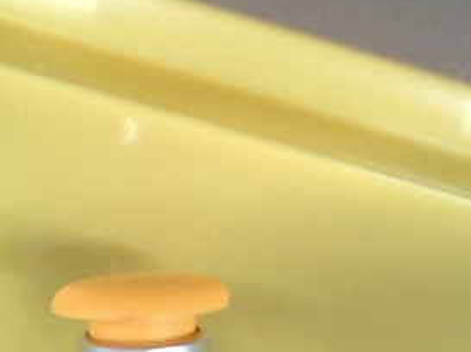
Prompt: How long is the orange-yellow button physically? Tell me briefly.
Response: Probably 0.034 m.

Prompt: From the camera, how far is the orange-yellow button? Answer in a sentence.
Response: The depth is 0.138 m.

